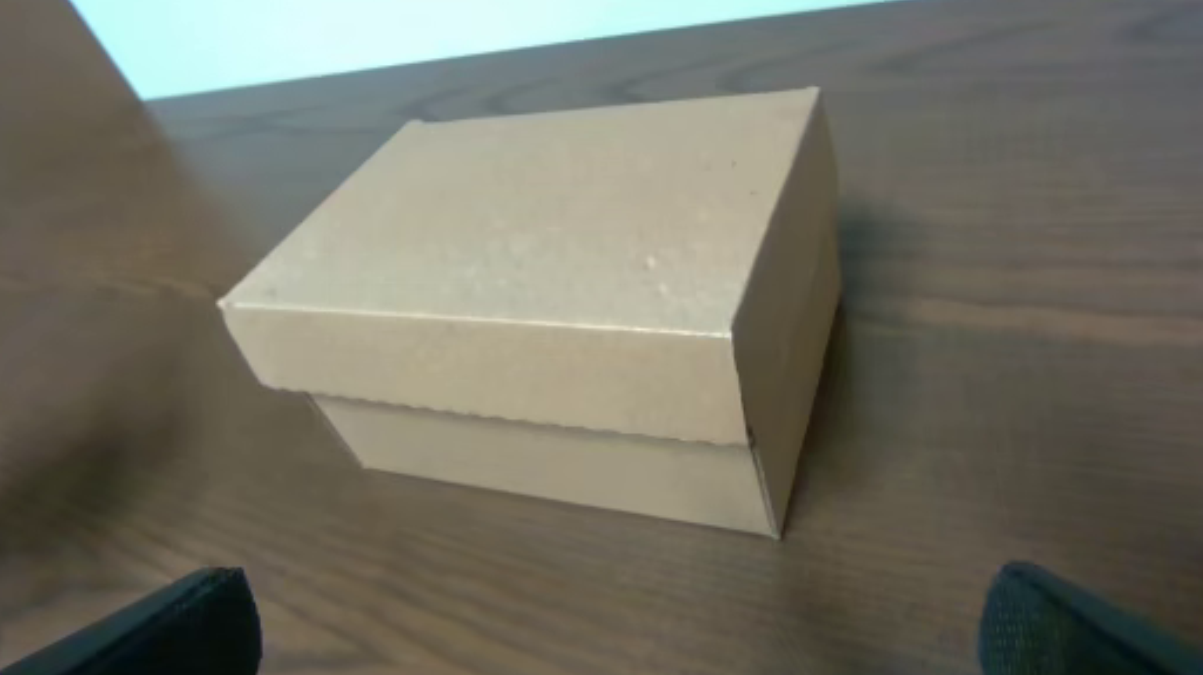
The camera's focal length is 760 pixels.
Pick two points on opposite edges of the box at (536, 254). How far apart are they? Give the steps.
Physical size ~ 15.6 cm
Edge pixels: (498, 487), (560, 113)
Apparent size = sqrt((560 - 498)**2 + (487 - 113)**2) = 379 px
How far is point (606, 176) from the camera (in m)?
0.270
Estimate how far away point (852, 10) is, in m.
0.553
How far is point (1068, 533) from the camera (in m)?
0.235
